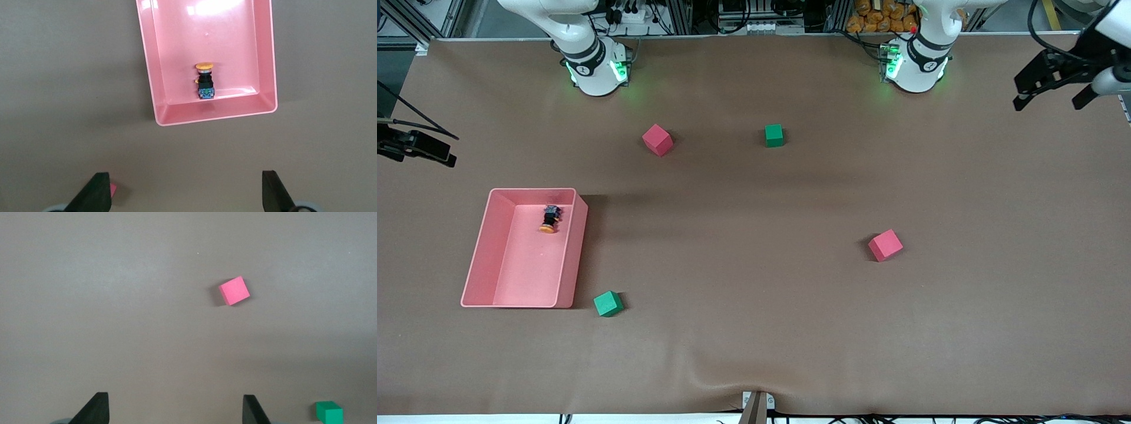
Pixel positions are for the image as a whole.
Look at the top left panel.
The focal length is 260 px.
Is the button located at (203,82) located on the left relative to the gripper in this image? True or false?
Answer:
false
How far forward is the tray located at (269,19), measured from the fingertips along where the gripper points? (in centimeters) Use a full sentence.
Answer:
The axial distance from the jaws to the tray located at (269,19) is 33.6 cm.
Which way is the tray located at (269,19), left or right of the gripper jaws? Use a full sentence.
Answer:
Horizontally, the tray located at (269,19) is offset from the gripper to the right.
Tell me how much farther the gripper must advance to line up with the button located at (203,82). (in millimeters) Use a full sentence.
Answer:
The along-axis distance from the fingertips to the button located at (203,82) works out to 404 mm.
